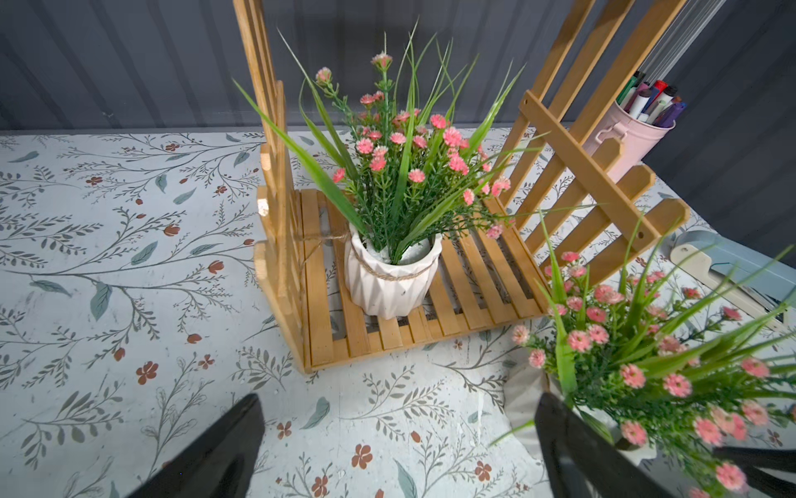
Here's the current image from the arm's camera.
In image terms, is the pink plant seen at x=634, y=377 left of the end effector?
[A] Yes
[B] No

[B]

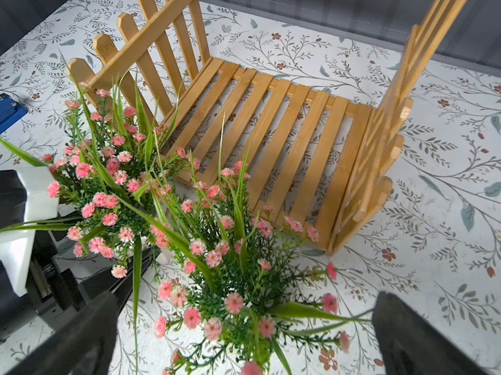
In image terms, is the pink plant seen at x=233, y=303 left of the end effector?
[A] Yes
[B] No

[A]

